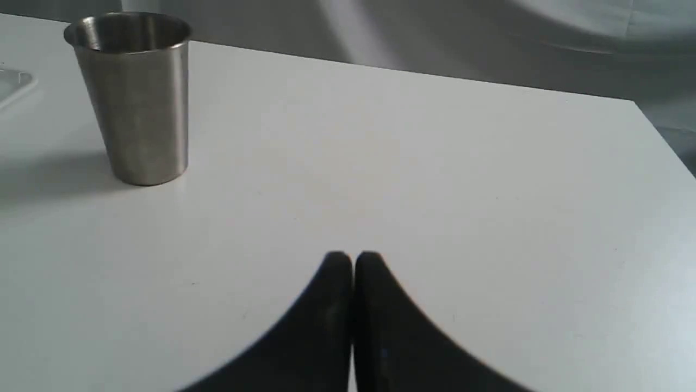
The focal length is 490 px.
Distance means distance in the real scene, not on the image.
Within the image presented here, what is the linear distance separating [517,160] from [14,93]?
51.3cm

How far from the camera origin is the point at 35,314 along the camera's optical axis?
28.9 cm

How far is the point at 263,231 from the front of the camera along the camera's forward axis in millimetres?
375

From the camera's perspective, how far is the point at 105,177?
40.1 cm

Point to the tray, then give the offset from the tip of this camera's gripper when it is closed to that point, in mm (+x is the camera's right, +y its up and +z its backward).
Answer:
[14, 85], offset (-343, 127, -377)

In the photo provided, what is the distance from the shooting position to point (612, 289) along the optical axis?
1.230ft

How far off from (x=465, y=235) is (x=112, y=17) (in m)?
0.33

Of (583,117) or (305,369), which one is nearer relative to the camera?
(305,369)

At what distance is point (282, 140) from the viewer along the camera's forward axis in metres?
0.49

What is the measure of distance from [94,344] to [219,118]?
27.8 cm

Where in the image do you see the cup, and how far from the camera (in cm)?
[136, 103], 35.2 cm

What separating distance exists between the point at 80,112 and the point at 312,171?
0.24m

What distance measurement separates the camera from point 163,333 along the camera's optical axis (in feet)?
0.95

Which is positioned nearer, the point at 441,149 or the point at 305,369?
the point at 305,369

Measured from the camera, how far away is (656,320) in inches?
13.91

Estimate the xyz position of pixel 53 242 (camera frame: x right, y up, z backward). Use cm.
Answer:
(-20.3, -4.0, -33.6)

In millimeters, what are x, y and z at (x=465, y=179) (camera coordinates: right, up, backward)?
(114, 4, -474)

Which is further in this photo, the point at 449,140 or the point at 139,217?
the point at 449,140

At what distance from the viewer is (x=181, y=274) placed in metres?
0.33
